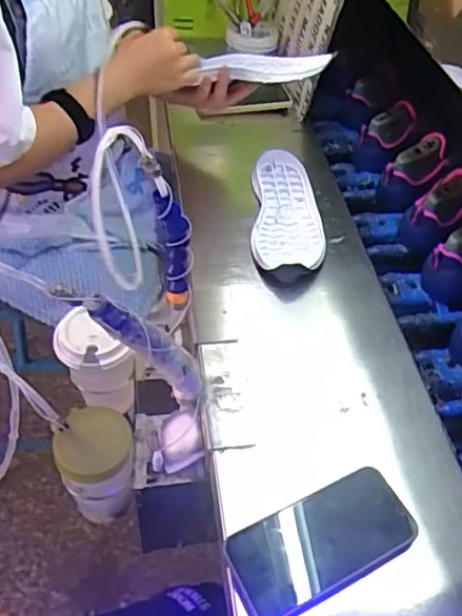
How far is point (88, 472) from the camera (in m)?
0.61
